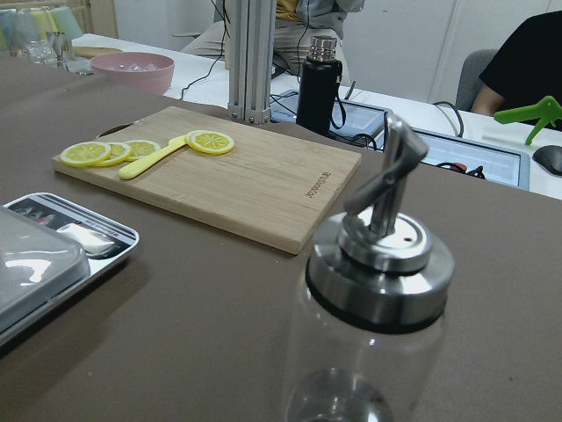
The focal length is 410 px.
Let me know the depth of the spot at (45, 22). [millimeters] 1079 mm
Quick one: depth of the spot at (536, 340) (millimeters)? 332 mm
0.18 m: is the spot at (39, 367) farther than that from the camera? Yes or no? yes
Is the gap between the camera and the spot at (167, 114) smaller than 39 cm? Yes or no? no
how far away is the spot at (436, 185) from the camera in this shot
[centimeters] 55.0 cm
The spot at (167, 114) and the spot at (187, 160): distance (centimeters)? 16.8 cm
